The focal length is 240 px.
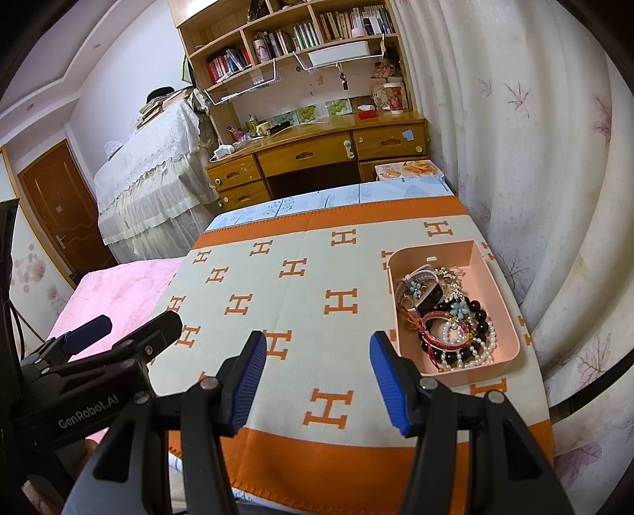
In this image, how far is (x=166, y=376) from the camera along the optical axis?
12.24 inches

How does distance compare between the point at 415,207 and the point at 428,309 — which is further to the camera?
the point at 415,207

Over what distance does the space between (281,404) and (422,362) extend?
16.6cm

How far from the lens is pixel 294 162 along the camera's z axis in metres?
1.11

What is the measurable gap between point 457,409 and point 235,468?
0.26 m

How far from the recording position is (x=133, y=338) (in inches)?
3.78

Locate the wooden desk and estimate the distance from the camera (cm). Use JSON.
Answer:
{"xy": [317, 147], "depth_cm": 103.8}

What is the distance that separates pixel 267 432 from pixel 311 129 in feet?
4.18

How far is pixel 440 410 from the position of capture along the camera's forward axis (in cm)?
6.1

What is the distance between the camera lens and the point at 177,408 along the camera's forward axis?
0.206 feet

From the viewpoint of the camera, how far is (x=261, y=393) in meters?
0.26

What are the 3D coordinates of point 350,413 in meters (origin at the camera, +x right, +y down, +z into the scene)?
(0.034, 0.147, 0.221)

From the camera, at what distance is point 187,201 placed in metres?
1.26

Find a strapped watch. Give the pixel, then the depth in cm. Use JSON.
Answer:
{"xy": [425, 294], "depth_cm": 25.5}

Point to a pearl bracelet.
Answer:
(472, 349)

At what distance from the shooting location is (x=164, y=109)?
1.09m

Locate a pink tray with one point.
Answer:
[503, 300]

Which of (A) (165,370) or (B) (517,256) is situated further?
(B) (517,256)

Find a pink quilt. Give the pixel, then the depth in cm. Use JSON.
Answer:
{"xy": [118, 289], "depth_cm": 87.4}

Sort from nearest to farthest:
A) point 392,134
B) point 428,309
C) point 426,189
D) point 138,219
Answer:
point 428,309, point 426,189, point 392,134, point 138,219

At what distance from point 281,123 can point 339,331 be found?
1.53 metres

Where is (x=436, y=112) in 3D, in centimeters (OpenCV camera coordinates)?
(50.3, -68.4, 77.5)
